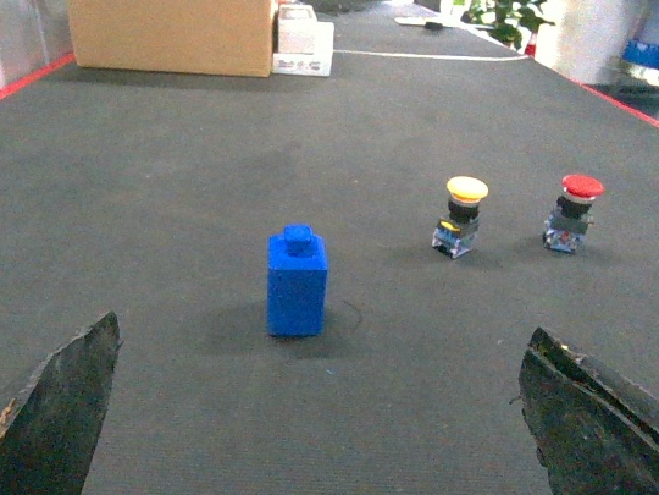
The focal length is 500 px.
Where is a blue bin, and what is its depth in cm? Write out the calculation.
Position in the image: (297, 252)
Edge pixels: (267, 281), (326, 281)
Size in pixels = 326 − 267 = 59 px
Physical size ≈ 4.5 cm
Depth = focal length × physical size ÷ size in pixels = 500 × 4.5 ÷ 59 = 38.1 cm
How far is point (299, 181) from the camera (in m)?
0.672
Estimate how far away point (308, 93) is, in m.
1.051
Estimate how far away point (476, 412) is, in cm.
35.6
